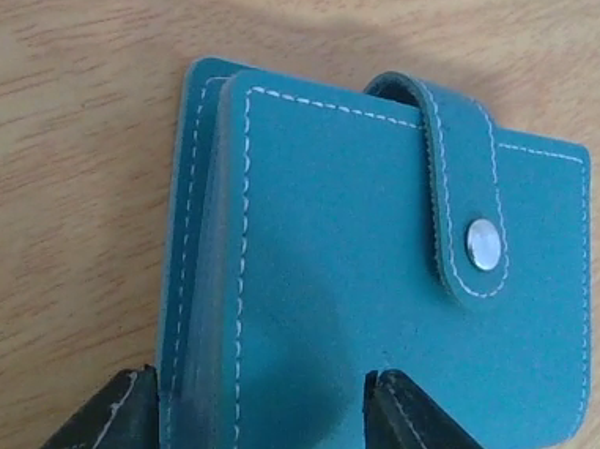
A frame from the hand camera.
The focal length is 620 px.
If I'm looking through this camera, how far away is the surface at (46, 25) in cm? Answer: 9.2 centimeters
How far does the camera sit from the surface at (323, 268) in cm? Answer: 9.8 centimeters
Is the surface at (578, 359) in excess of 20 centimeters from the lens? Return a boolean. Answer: false
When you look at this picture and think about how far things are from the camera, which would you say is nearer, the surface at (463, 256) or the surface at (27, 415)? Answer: the surface at (27, 415)
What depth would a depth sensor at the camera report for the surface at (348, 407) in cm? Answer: 7.9 centimeters
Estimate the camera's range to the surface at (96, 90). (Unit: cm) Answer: 9.8 centimeters
